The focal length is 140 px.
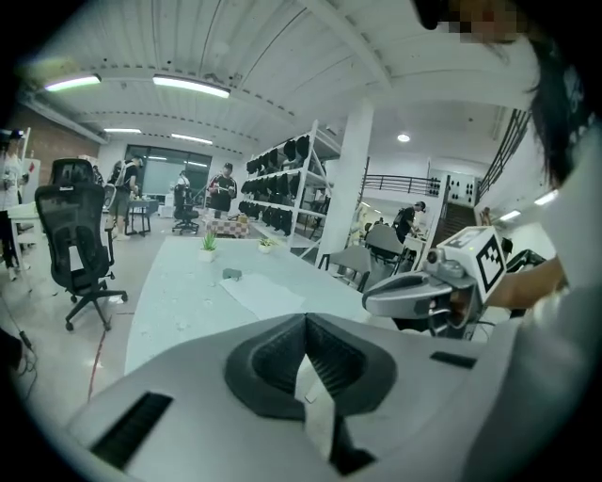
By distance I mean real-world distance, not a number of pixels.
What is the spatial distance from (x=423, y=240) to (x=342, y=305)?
3.017 meters

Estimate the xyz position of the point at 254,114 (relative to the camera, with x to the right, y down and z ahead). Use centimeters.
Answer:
(-107.4, -285.7, 244.3)

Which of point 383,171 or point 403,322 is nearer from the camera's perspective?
point 403,322

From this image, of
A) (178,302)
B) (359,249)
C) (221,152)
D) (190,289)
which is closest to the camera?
(178,302)

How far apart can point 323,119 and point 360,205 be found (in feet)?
5.523

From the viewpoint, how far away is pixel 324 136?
55.96 inches

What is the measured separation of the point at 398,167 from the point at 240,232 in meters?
6.938

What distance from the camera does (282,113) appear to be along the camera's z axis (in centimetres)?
222.0

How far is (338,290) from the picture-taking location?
49.4 centimetres

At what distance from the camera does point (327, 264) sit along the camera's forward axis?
5.170 feet

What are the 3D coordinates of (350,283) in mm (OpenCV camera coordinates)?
(470, 414, 1319)

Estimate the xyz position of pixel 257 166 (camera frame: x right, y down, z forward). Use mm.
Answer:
(-814, -1365, 2311)

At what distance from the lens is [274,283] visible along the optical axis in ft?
1.477

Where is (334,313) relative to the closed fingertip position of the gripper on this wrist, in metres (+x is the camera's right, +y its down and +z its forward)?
(0.079, 0.142, 0.249)

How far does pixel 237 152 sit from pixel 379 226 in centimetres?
574.6

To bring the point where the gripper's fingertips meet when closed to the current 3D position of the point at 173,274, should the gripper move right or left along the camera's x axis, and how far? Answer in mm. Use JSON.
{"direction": "left", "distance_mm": 400}

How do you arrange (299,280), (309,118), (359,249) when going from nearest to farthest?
(299,280) → (359,249) → (309,118)

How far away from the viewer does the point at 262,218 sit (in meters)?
1.898

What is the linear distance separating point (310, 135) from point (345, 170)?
22.53 inches

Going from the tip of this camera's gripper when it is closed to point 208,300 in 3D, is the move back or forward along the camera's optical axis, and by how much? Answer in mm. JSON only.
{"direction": "forward", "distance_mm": 184}

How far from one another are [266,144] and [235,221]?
3.393 m

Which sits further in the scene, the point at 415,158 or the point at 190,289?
the point at 415,158

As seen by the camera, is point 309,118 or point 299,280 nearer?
point 299,280

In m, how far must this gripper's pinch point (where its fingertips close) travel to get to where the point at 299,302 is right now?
0.294

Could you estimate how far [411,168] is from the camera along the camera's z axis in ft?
16.017

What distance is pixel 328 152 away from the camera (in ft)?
5.515

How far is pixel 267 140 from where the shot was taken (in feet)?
12.171
